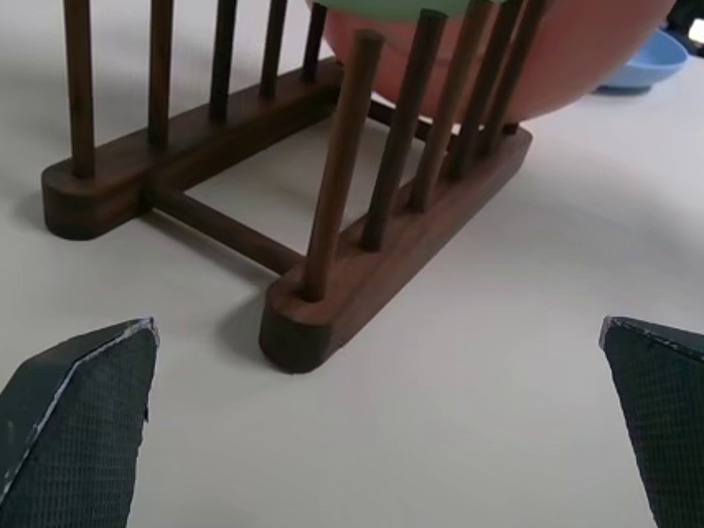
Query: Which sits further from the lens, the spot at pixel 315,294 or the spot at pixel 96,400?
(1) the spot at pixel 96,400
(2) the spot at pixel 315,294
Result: 2
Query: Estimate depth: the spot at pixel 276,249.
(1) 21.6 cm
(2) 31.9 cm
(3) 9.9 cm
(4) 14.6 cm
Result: 1
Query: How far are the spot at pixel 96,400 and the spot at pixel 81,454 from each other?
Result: 0.8 cm
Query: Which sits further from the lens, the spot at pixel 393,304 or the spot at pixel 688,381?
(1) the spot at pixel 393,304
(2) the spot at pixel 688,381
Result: 1
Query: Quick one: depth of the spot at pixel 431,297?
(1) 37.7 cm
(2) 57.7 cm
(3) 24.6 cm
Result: 3
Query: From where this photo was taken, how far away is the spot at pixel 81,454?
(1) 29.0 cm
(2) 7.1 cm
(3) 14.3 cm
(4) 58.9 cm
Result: 2
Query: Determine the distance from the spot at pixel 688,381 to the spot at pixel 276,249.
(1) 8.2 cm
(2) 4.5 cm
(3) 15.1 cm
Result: 3
